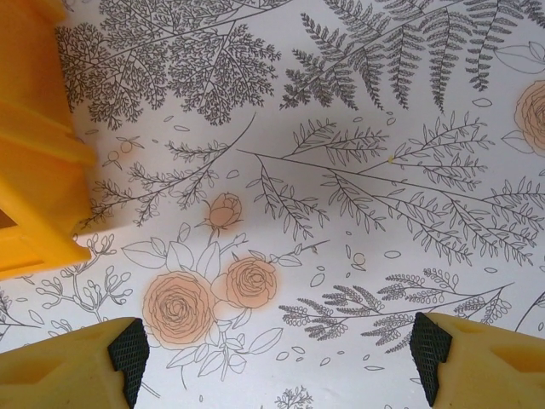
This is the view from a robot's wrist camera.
Q1. Estimate the distance from the camera to the point at [24, 221].
A1. Approx. 133 millimeters.

Q2. Which sits closer to the camera, the point at [352, 351] or the point at [110, 396], in this frame?
A2. The point at [110, 396].

Q3. What's the z-distance of the point at [278, 91] from the camera?
A3. Approx. 179 millimeters.

Q4. which one is more distant the point at [43, 262] or the point at [43, 43]
A4. The point at [43, 43].

Q5. How much is the distance from the point at [24, 221] to the point at [352, 351]?
A5. Approx. 158 millimeters.

Q6. Distance, the point at [522, 111] to the point at [43, 262]?
A6. Approx. 242 millimeters.

